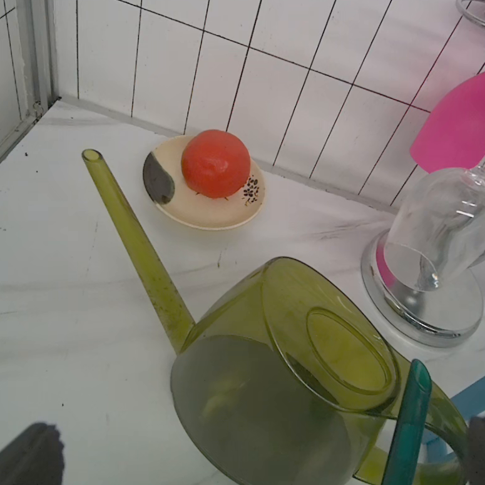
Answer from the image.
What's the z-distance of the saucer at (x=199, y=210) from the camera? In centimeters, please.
About 49.9 centimeters.
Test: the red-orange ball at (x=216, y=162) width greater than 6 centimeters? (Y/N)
Y.
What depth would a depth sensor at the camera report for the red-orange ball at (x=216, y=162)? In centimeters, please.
About 49.1 centimeters.
